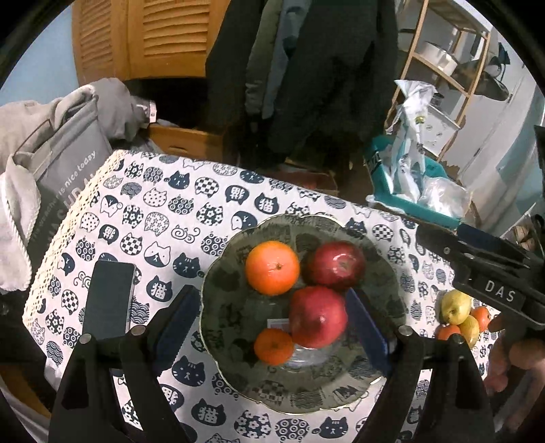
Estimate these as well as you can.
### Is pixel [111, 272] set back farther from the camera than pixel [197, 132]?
No

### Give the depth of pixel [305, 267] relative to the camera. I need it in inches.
11.0

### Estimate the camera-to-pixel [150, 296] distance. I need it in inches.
9.3

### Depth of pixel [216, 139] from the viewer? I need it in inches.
25.5

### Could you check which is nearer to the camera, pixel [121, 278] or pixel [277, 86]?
pixel [121, 278]

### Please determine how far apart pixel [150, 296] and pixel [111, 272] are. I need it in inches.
2.8

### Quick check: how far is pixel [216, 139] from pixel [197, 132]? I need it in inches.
3.1

